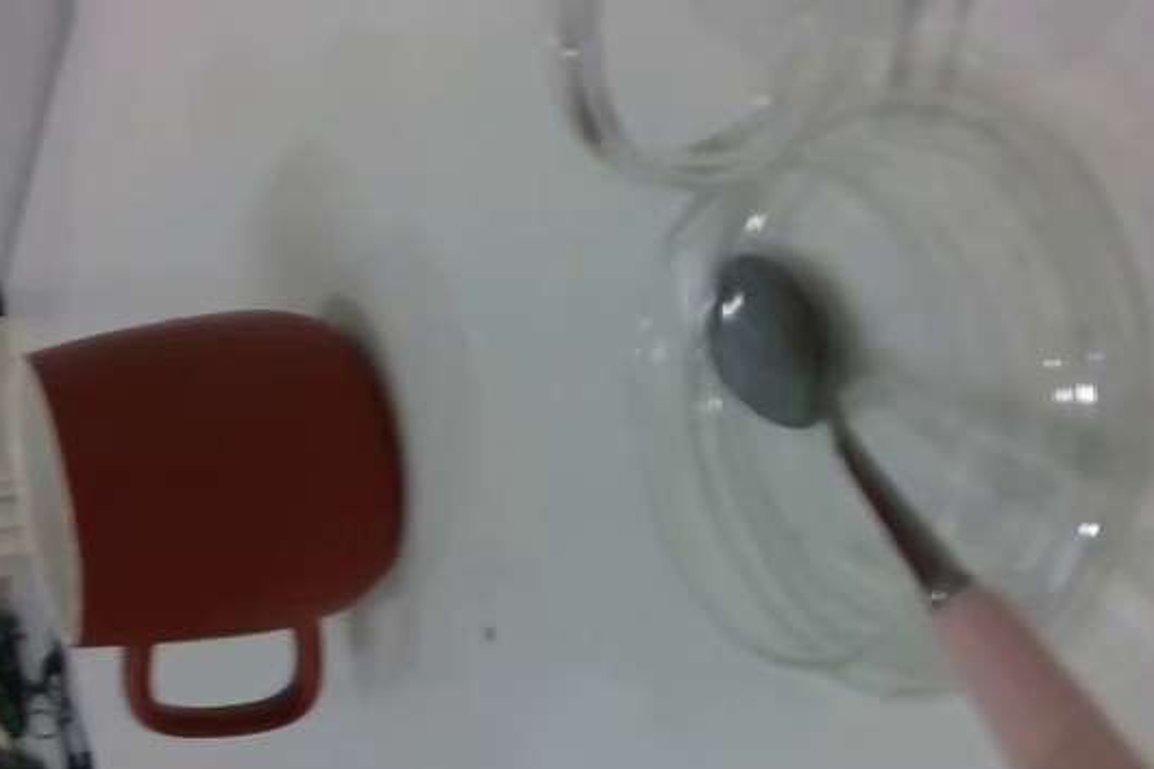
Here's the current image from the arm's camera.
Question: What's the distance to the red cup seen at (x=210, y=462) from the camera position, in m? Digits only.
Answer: 0.339

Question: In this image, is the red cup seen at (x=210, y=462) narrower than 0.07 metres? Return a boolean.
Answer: False

